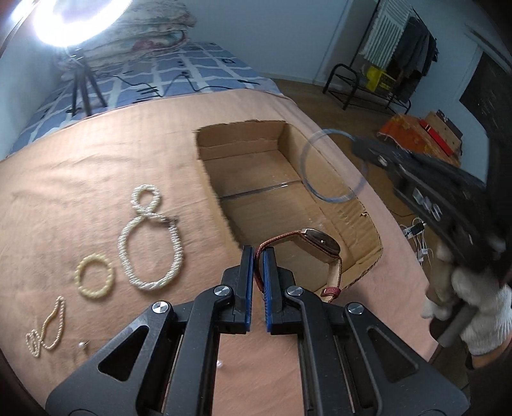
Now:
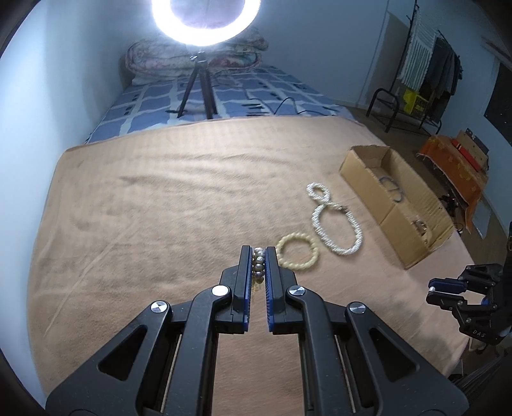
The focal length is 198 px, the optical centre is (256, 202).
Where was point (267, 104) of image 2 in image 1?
[165, 85]
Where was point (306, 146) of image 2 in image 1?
[169, 132]
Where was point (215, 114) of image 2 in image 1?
[104, 107]
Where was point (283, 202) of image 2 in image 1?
[100, 213]
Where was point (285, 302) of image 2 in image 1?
on the gripper
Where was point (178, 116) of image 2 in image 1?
[72, 115]
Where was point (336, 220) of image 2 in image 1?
[154, 237]
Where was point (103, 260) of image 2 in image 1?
out of view
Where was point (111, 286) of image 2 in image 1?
out of view
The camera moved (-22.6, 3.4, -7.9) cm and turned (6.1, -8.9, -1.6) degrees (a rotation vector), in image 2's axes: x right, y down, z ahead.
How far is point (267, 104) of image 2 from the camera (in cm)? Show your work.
Match in image 1: (165, 85)
Lens distortion: too large to triangulate
Depth ≈ 63.9 cm
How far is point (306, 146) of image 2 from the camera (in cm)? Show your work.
Match in image 1: (169, 132)
Lens distortion: too large to triangulate
Depth ≈ 44.6 cm
